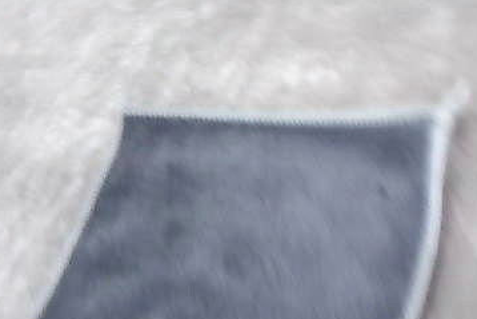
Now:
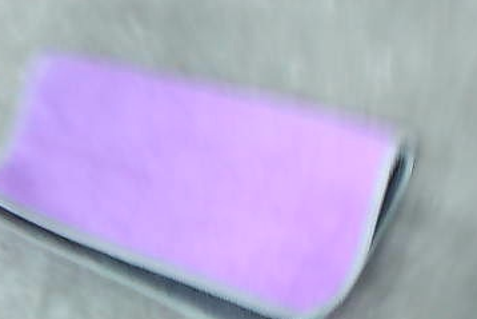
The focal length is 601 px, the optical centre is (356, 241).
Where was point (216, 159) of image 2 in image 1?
out of view
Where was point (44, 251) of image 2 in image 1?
out of view
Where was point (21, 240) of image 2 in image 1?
out of view
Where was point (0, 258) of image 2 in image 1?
out of view
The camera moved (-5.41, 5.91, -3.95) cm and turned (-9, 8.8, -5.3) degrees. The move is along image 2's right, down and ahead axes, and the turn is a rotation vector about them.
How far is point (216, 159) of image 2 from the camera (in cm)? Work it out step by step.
Match in image 1: out of view, so can't triangulate
Depth by eye ≈ 32.0 cm
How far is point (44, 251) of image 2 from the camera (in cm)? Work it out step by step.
Match in image 1: out of view, so can't triangulate
Depth by eye ≈ 34.6 cm
